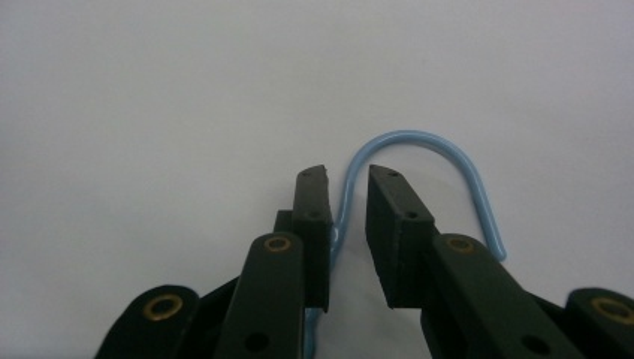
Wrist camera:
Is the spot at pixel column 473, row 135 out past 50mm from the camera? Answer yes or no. Yes
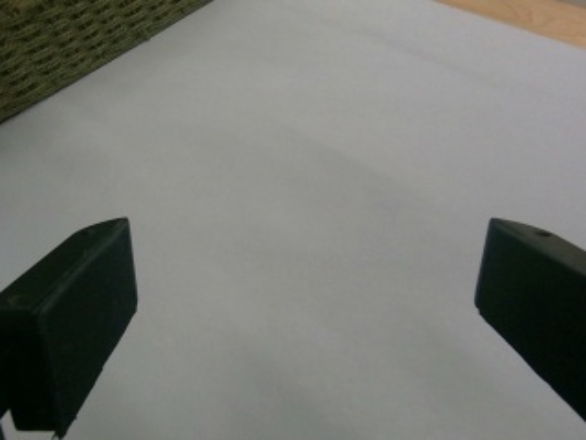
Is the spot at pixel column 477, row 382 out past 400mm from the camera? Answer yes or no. No
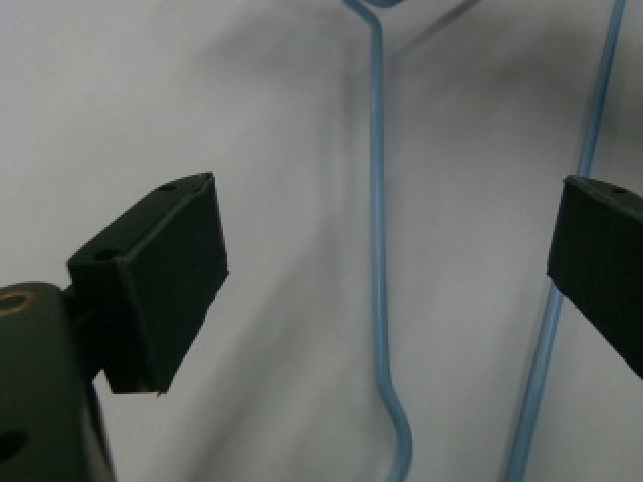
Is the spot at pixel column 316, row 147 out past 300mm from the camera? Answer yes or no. No
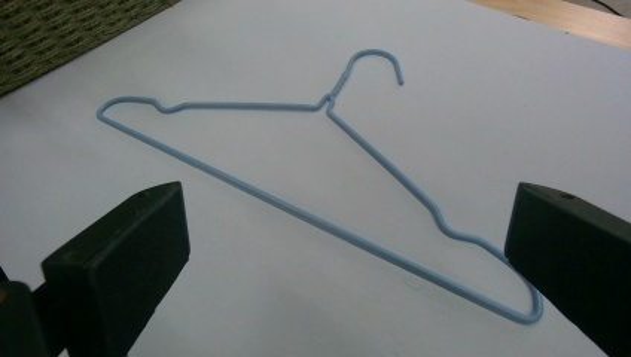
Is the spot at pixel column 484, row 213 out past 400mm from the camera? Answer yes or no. No
